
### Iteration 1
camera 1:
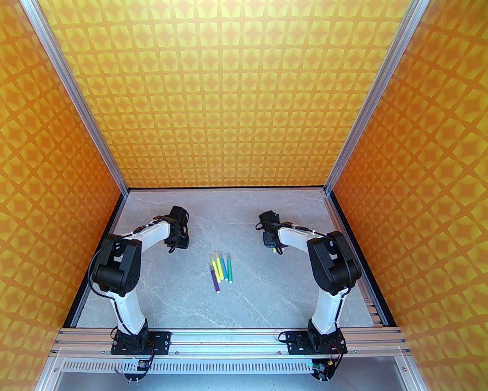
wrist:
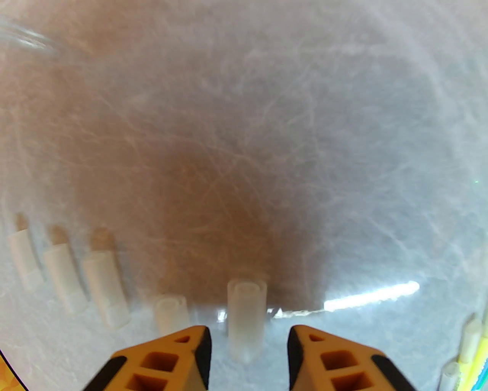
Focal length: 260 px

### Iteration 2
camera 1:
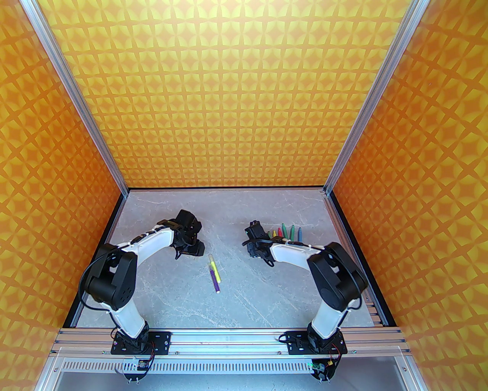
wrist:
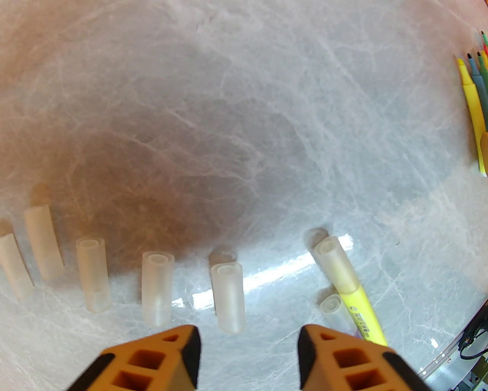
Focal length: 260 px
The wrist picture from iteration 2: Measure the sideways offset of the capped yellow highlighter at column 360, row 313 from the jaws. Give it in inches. For the fingers to line up with the capped yellow highlighter at column 360, row 313, the hand should shift 3.3 in to the right.
